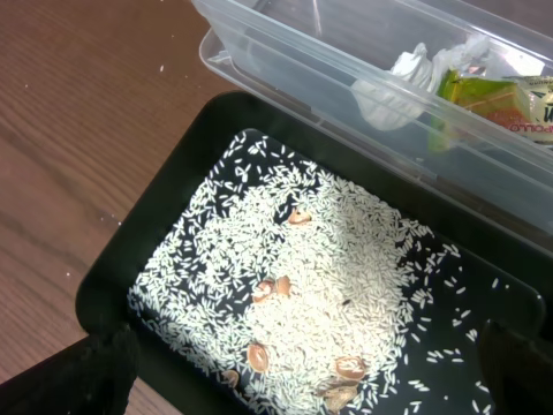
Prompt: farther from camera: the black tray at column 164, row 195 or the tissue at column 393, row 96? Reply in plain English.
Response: Between the tissue at column 393, row 96 and the black tray at column 164, row 195, the one that lies farther from the camera is the black tray.

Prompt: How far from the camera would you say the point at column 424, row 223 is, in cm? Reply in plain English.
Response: The camera is separated from the point at column 424, row 223 by 25 centimetres.

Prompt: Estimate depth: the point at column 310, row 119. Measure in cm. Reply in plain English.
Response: Relative to the camera, the point at column 310, row 119 sits at a depth of 28 centimetres.

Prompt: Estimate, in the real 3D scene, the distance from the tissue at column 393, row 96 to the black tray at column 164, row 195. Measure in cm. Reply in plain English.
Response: The 3D distance between the tissue at column 393, row 96 and the black tray at column 164, row 195 comes to 17 centimetres.

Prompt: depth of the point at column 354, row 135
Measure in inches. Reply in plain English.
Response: From the lens, the point at column 354, row 135 is about 11 inches away.

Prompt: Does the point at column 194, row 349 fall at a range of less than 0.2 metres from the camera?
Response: no

